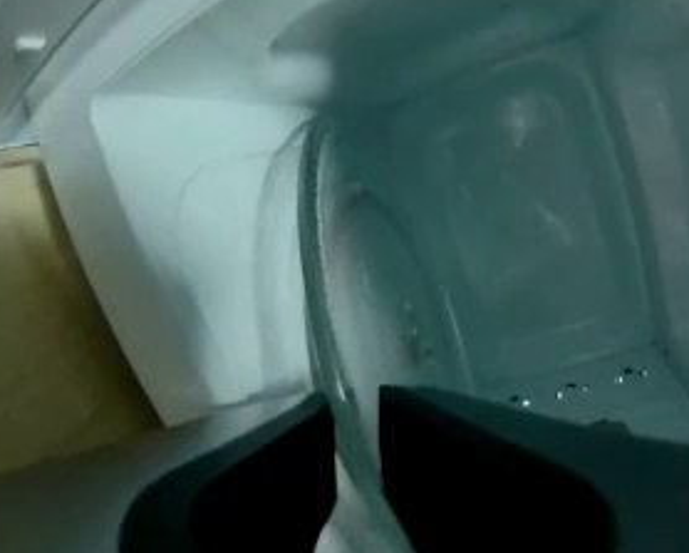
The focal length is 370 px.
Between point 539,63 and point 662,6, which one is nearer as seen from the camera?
point 662,6

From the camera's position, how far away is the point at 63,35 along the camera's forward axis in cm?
5.6

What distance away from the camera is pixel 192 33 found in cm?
7.0

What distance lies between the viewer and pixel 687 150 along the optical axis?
6.72 inches

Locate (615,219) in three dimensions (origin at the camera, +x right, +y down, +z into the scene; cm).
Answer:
(22.7, -4.0, 26.8)

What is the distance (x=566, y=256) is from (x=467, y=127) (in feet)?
0.46

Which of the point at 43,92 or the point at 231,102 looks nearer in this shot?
the point at 43,92

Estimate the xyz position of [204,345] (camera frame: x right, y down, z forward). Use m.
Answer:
(-0.038, 0.019, 0.099)

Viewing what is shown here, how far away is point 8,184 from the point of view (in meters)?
0.09

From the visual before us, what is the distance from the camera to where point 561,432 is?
0.07 m

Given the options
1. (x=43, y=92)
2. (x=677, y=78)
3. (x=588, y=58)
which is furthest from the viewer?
(x=588, y=58)

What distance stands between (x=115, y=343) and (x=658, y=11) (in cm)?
26.9

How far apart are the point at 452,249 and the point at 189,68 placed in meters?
0.27

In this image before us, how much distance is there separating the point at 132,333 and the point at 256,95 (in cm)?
9.0

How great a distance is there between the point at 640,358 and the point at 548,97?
0.788 feet

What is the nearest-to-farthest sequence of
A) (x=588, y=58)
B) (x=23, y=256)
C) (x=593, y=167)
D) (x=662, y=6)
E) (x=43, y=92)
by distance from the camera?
(x=43, y=92), (x=23, y=256), (x=662, y=6), (x=588, y=58), (x=593, y=167)

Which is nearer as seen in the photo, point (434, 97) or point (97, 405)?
point (97, 405)

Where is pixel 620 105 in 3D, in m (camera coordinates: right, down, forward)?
(0.199, -0.115, 0.210)

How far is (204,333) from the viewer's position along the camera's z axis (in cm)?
9.5

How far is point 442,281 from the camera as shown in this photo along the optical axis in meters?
0.32

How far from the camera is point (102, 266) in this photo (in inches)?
3.39

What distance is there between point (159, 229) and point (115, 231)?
0.035 feet

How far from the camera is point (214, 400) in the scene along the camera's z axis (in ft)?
0.38
